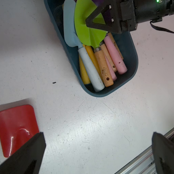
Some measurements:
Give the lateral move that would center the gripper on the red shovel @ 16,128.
0.161 m left

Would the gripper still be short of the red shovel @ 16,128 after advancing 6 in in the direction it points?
nope

